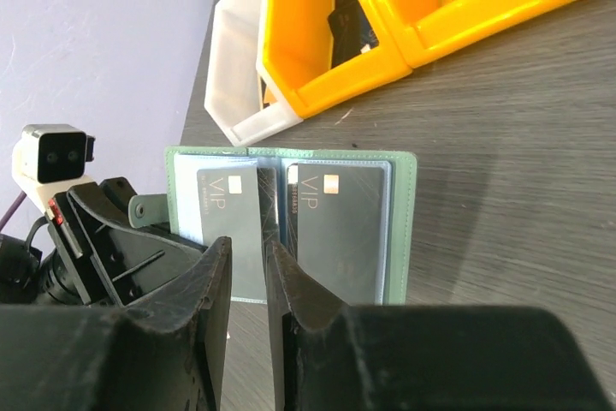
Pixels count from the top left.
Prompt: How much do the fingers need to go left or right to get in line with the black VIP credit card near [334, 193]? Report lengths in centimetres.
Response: It's 4.6 centimetres right.

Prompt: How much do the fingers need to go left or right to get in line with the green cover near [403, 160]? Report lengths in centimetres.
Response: It's 7.8 centimetres right.

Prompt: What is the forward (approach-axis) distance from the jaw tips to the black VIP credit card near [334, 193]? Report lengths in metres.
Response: Around 0.052 metres forward.

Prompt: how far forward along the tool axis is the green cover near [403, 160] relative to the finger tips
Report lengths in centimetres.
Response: Estimated 5.6 centimetres.

